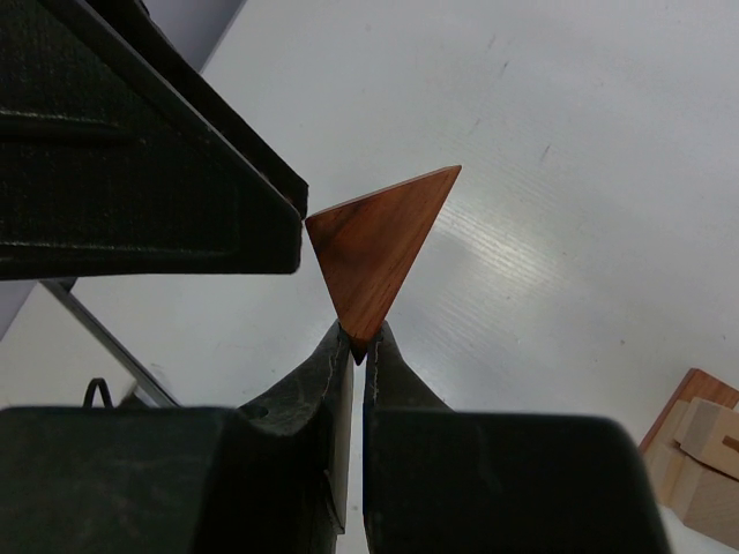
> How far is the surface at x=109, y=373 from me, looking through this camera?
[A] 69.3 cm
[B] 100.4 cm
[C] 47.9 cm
C
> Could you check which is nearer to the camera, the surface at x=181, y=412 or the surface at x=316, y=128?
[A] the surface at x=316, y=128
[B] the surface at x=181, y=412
B
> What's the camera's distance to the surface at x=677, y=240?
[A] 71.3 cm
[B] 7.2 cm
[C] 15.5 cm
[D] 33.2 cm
D
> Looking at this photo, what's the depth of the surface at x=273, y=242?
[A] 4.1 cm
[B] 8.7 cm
B
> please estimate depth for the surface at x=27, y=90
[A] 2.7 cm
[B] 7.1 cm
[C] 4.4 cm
B
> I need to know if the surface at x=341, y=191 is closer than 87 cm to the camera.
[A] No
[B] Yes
B
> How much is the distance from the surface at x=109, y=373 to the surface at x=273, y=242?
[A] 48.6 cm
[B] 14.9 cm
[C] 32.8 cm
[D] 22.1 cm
A
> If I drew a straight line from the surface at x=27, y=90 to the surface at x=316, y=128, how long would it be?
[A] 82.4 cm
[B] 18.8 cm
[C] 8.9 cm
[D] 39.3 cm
D
